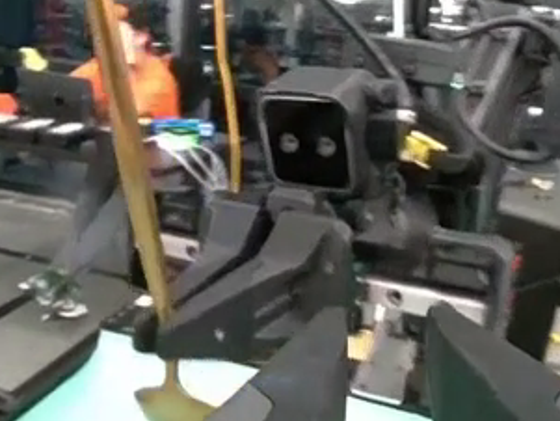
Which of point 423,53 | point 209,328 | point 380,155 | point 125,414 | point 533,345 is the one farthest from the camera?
point 533,345

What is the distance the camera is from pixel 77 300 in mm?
2632

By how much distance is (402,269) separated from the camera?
0.801 ft

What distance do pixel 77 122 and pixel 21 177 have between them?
187.5cm

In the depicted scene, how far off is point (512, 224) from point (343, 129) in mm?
745

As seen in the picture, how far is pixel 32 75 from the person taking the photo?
2285 millimetres

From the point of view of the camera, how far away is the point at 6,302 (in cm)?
260.8

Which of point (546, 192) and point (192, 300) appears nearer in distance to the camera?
point (192, 300)

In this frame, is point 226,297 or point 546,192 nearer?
point 226,297

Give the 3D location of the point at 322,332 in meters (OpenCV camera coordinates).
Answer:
(0.007, 0.018, 0.090)

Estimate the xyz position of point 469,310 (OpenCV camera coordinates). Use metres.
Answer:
(0.072, 0.038, 0.223)

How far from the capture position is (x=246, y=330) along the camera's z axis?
0.205 meters

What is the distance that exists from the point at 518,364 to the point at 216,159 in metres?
2.223

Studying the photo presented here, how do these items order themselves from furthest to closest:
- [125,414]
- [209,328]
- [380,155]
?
[125,414] → [380,155] → [209,328]

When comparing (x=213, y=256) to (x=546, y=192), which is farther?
(x=546, y=192)

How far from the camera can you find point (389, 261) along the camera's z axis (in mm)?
246

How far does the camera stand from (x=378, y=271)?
0.802 ft

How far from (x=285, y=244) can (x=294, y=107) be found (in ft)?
0.198

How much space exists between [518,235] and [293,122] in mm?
750

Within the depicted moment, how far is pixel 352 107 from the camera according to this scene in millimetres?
242

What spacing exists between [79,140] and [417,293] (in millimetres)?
2000

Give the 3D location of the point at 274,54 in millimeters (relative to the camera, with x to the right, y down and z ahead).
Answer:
(-23, -866, 3402)

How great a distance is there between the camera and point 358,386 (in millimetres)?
620
